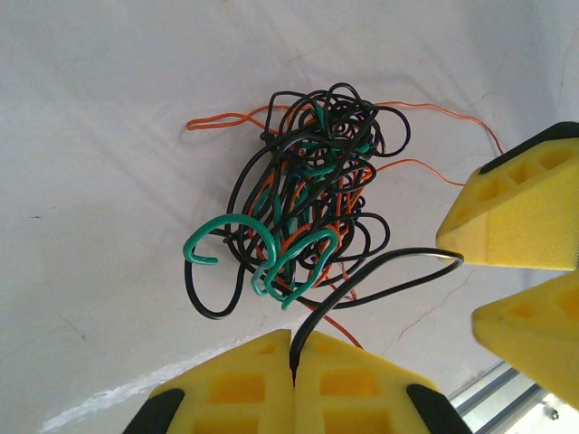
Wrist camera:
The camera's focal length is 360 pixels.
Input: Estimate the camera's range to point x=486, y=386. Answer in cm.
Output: 29.1 cm
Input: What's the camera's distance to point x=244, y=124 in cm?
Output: 19.0 cm
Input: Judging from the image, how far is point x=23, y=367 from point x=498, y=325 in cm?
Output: 17.1 cm
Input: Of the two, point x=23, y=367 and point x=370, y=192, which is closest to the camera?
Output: point x=23, y=367
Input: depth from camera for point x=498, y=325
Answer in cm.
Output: 10.1 cm
